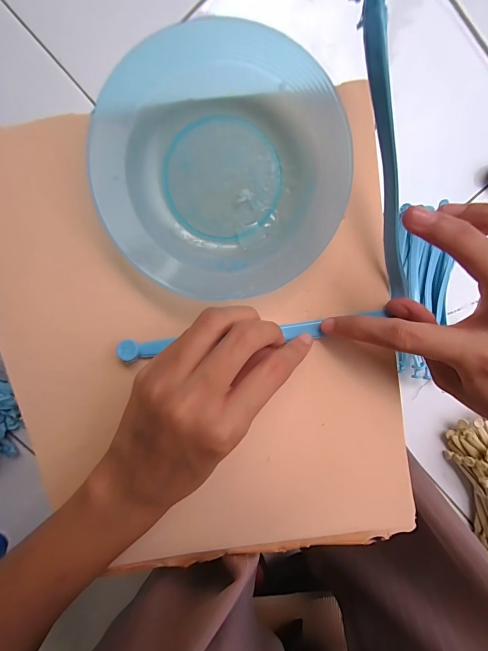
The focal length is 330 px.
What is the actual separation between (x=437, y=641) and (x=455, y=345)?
18.6 cm

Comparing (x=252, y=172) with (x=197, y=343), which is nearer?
(x=197, y=343)

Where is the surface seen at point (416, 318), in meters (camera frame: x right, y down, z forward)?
(0.100, -0.004, 0.192)

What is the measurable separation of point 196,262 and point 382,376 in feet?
0.442

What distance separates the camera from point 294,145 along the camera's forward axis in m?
0.182

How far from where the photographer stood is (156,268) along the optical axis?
0.178 metres

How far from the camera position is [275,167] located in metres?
0.188

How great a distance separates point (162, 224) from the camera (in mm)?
185

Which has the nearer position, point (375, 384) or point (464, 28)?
point (375, 384)

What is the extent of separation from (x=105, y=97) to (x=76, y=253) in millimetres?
84

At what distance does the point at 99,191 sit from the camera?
0.170 meters

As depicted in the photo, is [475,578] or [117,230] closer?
[117,230]

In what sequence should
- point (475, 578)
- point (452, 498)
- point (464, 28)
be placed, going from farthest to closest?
point (452, 498), point (464, 28), point (475, 578)

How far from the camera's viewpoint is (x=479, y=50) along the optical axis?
406mm

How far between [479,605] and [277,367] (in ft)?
0.657

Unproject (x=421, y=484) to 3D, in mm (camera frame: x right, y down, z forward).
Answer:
(147, 132, 275)

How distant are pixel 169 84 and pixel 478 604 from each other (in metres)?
0.348

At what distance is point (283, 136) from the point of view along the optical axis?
18.3 cm

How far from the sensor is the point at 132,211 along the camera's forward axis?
0.586 ft

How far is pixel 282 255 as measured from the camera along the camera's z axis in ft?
0.605

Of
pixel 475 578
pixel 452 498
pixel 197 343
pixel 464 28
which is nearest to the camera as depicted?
pixel 197 343

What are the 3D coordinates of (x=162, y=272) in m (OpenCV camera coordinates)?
(-0.044, -0.029, 0.178)

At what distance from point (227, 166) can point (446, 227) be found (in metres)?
0.117
